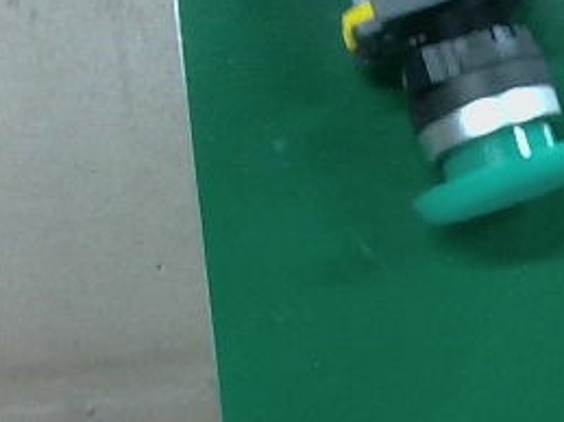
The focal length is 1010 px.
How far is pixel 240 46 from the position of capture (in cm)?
21.4

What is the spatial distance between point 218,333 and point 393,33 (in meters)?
0.071

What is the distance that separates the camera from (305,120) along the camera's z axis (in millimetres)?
212

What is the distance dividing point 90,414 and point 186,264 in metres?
0.050

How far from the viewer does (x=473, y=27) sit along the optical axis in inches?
7.67

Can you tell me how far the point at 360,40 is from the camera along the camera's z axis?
0.657 ft

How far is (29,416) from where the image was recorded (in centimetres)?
29.5

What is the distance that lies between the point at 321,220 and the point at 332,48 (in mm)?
36

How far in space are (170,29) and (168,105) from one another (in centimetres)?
2.1

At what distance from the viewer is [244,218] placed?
0.698ft

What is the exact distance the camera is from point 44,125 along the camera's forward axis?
298 mm

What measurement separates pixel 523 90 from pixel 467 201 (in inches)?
0.95

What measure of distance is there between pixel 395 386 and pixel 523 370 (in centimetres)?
2.7

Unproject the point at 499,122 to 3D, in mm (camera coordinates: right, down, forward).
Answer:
(41, -17, 190)

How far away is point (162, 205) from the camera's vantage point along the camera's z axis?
0.960 ft

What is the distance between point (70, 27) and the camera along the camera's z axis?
29.7 cm

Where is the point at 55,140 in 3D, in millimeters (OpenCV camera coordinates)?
(-62, -19, 297)

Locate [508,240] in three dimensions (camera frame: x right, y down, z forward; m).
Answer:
(0.047, 0.006, 0.207)
